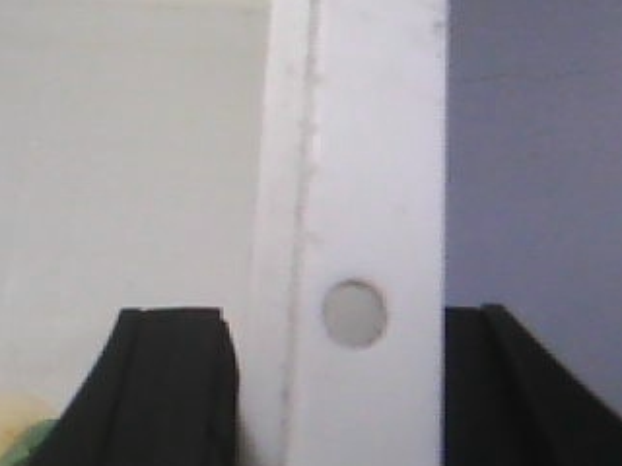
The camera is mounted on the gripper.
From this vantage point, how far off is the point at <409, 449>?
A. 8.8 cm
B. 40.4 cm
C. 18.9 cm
A. 8.8 cm
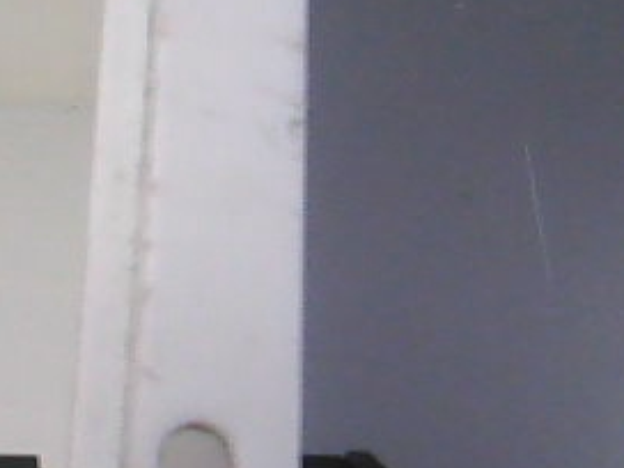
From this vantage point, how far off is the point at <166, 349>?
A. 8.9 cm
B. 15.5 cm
A. 8.9 cm
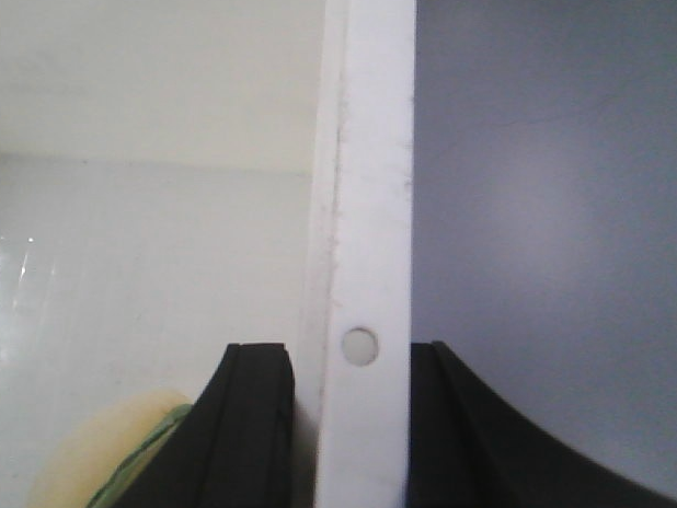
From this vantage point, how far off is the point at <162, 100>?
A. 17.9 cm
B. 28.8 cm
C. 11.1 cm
B. 28.8 cm
